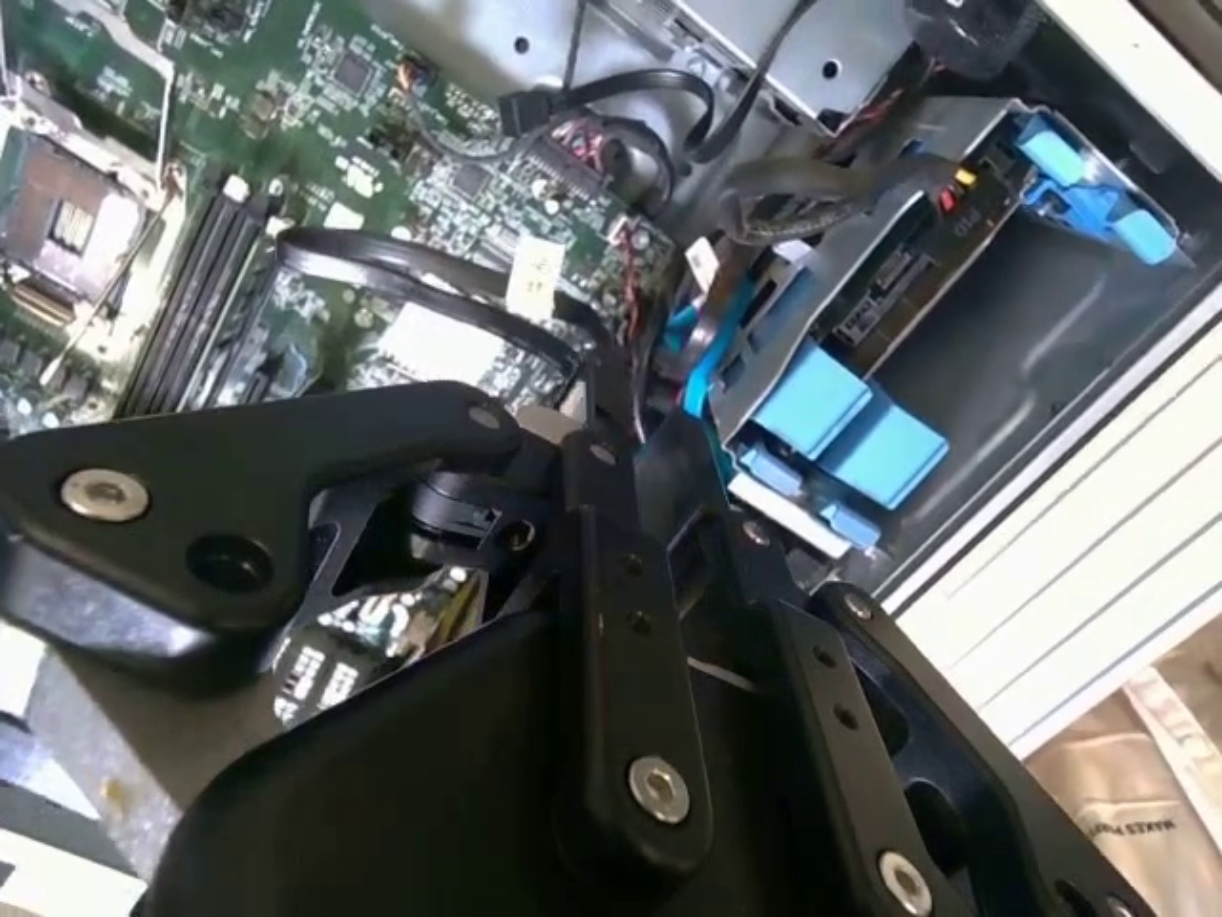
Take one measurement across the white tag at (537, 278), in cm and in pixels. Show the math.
True size ≈ 1.3 cm
Endpoints: (510, 273), (557, 283)
Size in pixels = √((557 - 510)² + (283 - 273)²) = 48 px
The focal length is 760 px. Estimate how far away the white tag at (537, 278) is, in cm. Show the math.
Depth = focal length × true size / size in pixels = 760 × 1.3 / 48 = 20.6 cm
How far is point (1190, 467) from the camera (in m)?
0.39
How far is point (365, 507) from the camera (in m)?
0.09
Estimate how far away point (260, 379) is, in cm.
34.3
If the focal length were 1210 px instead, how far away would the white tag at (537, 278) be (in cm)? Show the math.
Depth = focal length × true size / size in pixels = 1210 × 1.3 / 48 = 32.8 cm
